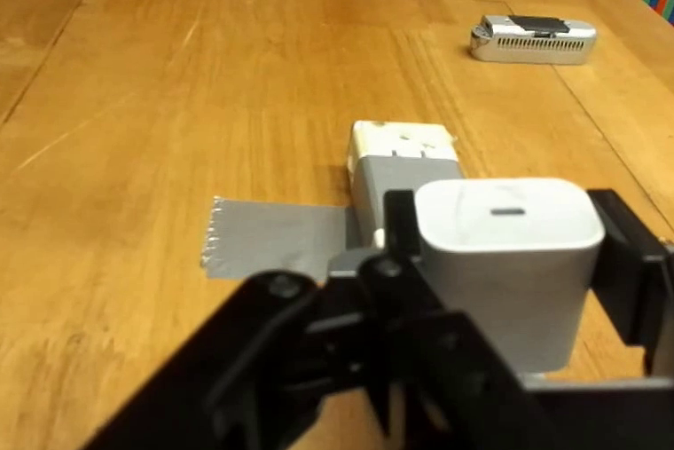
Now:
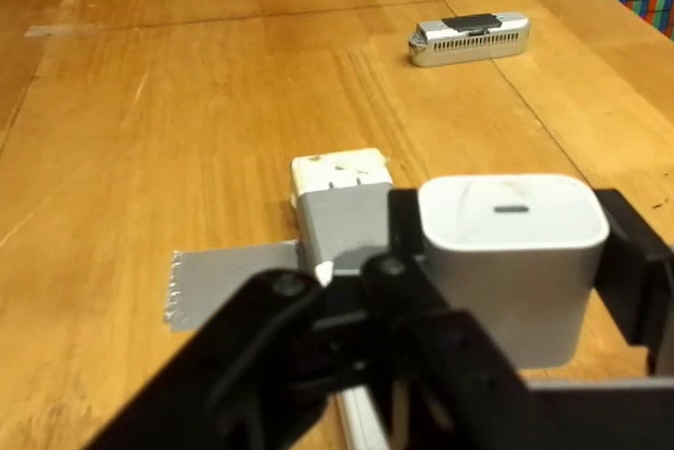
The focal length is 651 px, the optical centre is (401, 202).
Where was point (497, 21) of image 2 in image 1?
[564, 27]
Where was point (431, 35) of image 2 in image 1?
[497, 29]
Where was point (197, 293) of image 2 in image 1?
[236, 242]
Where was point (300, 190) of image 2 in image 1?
[361, 152]
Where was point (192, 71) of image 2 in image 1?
[244, 25]
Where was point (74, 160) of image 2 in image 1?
[115, 89]
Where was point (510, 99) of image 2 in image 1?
[570, 106]
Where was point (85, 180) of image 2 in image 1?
[126, 111]
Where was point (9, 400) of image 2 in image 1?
[24, 320]
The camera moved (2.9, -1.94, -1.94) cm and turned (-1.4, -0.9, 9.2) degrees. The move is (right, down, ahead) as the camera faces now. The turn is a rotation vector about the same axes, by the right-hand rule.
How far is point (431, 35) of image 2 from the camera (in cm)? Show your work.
Same point in image 1: (497, 29)
Lens distortion: small
With the camera's turn undone = (497, 29) rotated by (1.4, 0.9, -9.2) degrees = (478, -3)
Parallax in x = 478 − 431 = 47 px
Pixels from centre = 478 − 401 = 77 px
Depth = (focal length × move right − pixels from centre × move ahead) ÷ parallax = (651 × 2.9 − 77 × (-1.94)) ÷ 47 = (1887.9 − (-149.38)) ÷ 47 = 2037.28 ÷ 47 = 43.3 cm
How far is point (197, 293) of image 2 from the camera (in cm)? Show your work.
Same point in image 1: (236, 242)
Lens distortion: small
With the camera's turn undone = (236, 242) rotated by (1.4, 0.9, -9.2) degrees = (254, 251)
Parallax in x = 254 − 197 = 57 px
Pixels from centre = 254 − 401 = -147 px
Depth = (focal length × move right − pixels from centre × move ahead) ÷ parallax = (651 × 2.9 − (-147) × (-1.94)) ÷ 57 = (1887.9 − 285.18) ÷ 57 = 1602.72 ÷ 57 = 28.1 cm
